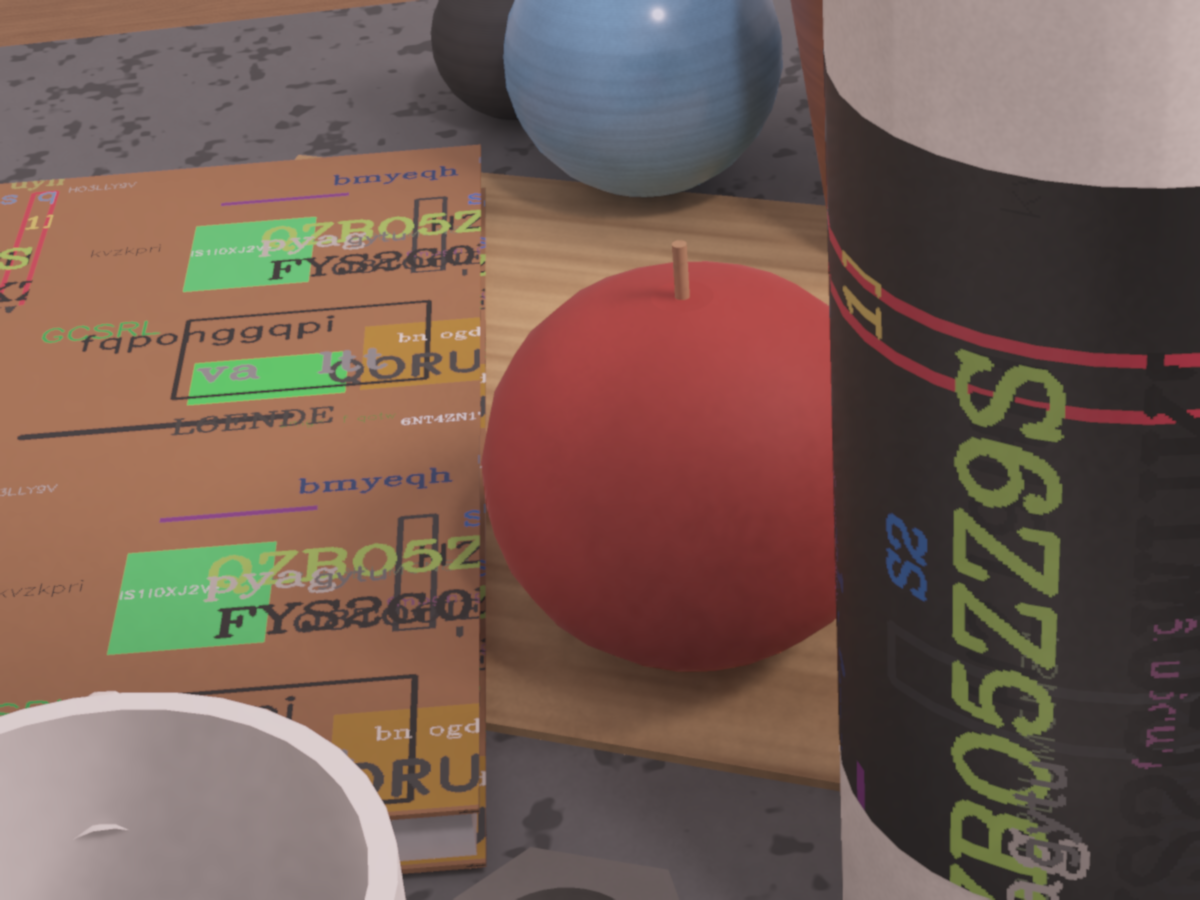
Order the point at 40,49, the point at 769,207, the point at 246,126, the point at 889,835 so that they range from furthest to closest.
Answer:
the point at 40,49 > the point at 246,126 > the point at 769,207 > the point at 889,835

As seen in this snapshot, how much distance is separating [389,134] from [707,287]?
24.0 cm

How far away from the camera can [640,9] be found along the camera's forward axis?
0.552m

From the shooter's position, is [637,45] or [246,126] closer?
[637,45]

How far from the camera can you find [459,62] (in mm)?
620

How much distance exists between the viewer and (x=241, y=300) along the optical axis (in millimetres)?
541

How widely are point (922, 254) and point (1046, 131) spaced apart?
2.5 cm

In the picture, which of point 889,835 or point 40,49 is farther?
point 40,49

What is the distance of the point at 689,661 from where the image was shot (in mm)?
420

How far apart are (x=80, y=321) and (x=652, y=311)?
17.6 centimetres

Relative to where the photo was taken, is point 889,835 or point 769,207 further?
point 769,207

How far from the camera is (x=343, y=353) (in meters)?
0.519

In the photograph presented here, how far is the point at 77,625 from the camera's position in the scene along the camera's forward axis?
44.5cm

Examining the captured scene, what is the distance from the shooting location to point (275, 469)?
0.483m

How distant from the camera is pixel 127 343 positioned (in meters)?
0.529

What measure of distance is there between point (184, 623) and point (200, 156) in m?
0.224

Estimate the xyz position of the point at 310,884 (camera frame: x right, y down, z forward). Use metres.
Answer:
(-0.033, 0.050, 0.281)

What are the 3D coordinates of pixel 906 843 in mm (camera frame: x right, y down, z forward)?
(43, 55, 339)

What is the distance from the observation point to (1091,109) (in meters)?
0.263

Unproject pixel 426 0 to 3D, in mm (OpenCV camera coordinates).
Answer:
(-51, -131, 713)

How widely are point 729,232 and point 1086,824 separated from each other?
28.1 centimetres

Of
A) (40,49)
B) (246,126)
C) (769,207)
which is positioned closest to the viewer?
(769,207)

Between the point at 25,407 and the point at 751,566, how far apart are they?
182 mm
